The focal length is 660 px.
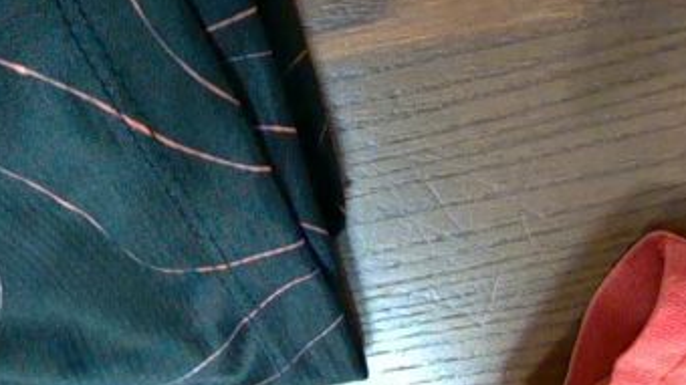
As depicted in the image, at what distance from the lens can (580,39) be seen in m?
0.126

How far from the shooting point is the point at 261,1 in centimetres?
12.0

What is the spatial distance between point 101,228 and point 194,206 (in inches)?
0.83

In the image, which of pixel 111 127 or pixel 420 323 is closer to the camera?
pixel 111 127

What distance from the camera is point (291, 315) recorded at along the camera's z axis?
14.7 cm

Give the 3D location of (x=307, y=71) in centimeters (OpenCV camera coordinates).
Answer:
(-0.7, -2.3, 12.7)

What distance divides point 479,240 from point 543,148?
0.024m

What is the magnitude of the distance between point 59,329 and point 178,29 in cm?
7.4

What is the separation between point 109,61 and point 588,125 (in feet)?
0.306

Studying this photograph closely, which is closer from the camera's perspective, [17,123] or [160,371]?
[17,123]

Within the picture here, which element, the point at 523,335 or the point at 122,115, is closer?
the point at 122,115

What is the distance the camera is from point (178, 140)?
0.128 metres

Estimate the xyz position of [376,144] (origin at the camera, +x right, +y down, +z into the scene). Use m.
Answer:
(0.007, -0.010, 0.134)

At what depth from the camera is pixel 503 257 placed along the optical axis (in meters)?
0.147

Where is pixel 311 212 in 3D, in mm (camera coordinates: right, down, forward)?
(-7, 4, 136)

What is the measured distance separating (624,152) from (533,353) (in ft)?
0.175

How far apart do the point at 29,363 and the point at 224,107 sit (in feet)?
0.256

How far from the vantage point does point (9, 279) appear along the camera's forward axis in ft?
0.458

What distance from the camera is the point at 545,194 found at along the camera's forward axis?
0.140m

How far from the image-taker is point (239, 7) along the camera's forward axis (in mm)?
118

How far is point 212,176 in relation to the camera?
13.1 centimetres
